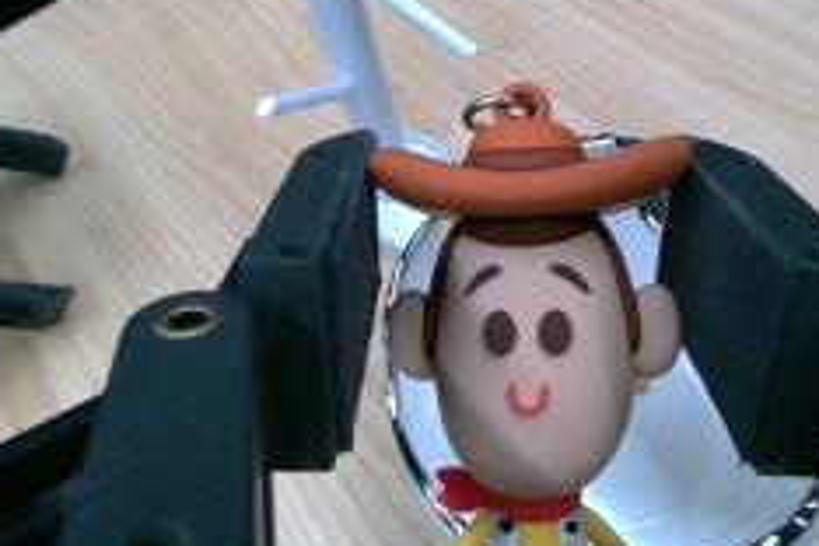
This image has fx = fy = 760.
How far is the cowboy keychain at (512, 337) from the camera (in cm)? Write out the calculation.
True span ~ 3.7 cm
Endpoints: (390, 337), (677, 337)
Span in the image = 677 - 390 = 287 px
Depth = focal length * true span / span in the image = 760 * 3.7 / 287 = 9.8 cm
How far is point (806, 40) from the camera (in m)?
0.382
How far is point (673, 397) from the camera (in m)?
0.258
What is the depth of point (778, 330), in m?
0.075
